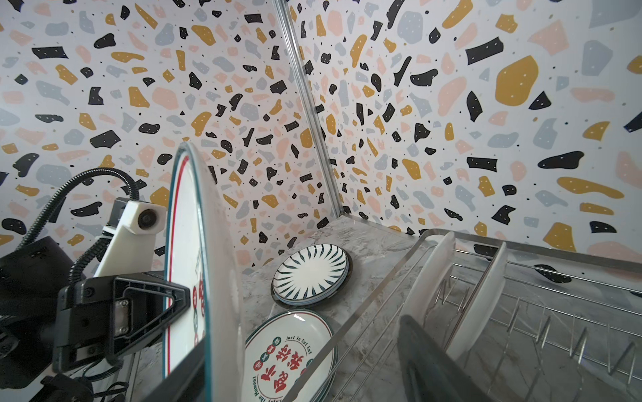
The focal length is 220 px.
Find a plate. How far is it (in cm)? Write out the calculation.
Position in the image: (308, 277)
Endpoints: (274, 293), (347, 256)
Apparent size = sqrt((347 - 274)**2 + (293 - 256)**2) = 82 px
Physical size ~ 20.4 cm
Distance from the camera = focal length * physical size / apparent size = 220 * 20.4 / 82 = 54.7 cm
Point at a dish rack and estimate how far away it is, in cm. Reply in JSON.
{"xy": [556, 346], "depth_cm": 31.7}
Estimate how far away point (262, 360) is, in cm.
42.8
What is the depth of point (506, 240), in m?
0.46
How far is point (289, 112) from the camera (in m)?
0.80
